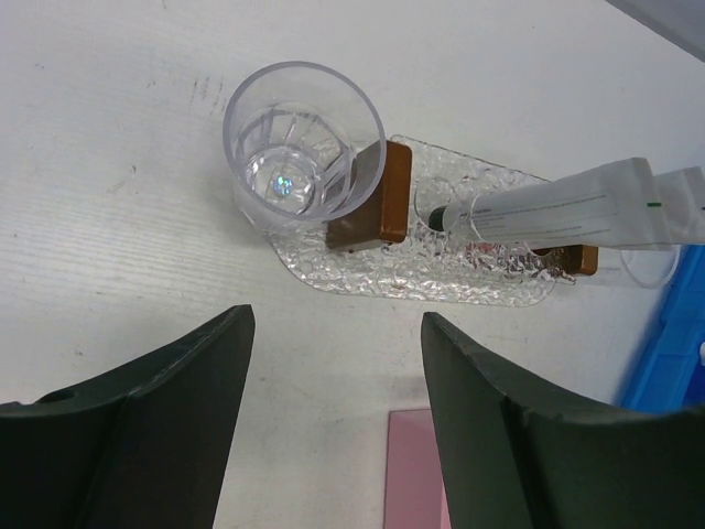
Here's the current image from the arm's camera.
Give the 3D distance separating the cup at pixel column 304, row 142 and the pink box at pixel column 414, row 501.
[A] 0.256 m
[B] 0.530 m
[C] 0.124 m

A

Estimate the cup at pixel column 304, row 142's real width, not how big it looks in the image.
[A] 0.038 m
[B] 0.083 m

B

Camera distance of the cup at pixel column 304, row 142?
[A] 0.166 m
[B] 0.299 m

B

